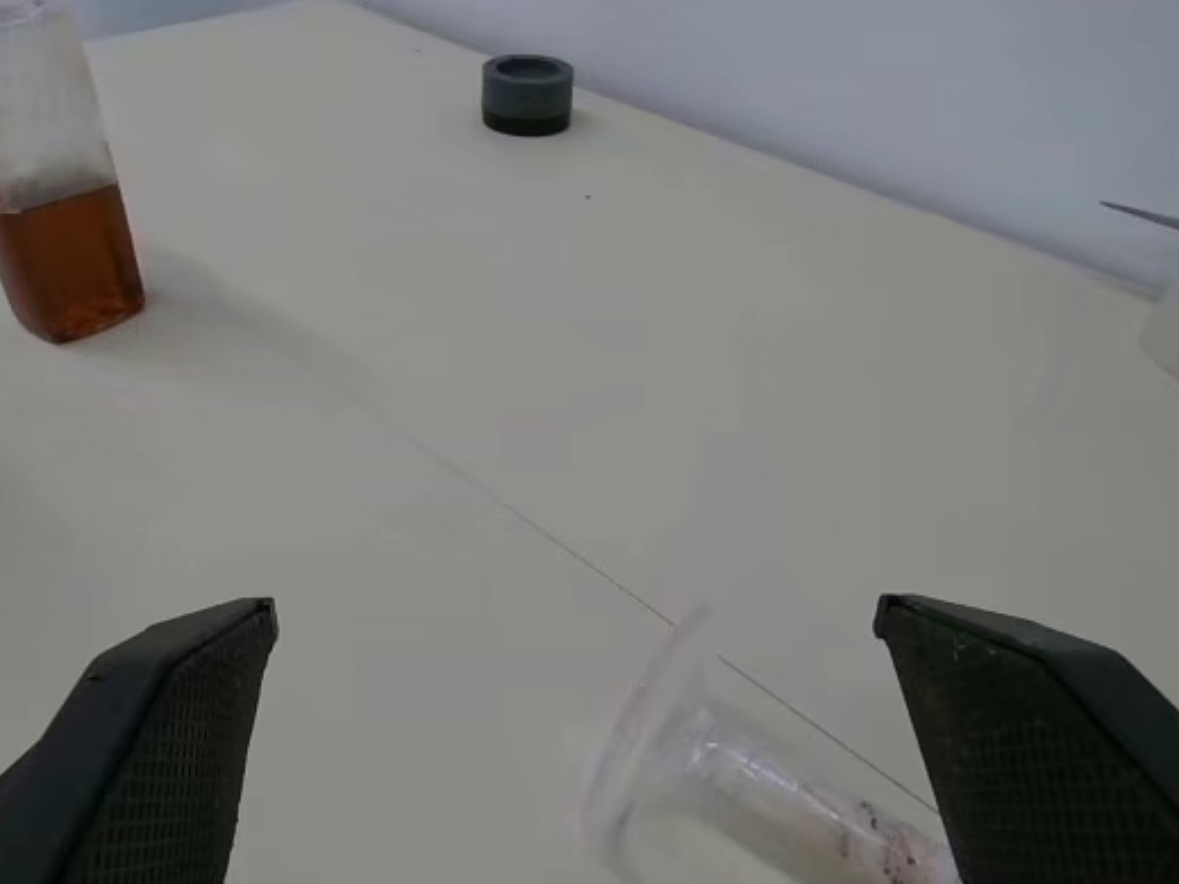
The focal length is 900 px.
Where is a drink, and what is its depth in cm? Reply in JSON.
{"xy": [62, 255], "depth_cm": 39.9}
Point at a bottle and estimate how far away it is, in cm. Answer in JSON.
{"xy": [3, 64], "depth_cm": 35.3}
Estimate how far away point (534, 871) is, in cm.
25.0
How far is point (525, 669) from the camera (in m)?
0.302
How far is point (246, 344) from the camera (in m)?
0.436
